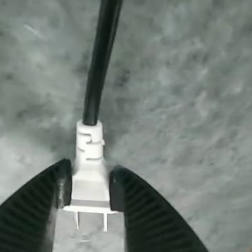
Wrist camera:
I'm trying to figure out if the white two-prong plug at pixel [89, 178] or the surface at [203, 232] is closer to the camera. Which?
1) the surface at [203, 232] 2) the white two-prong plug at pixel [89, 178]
2) the white two-prong plug at pixel [89, 178]
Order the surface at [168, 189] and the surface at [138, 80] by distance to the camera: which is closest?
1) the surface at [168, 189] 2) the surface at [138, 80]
2) the surface at [138, 80]
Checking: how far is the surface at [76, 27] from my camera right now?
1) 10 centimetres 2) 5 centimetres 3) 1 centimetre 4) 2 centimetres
1) 10 centimetres
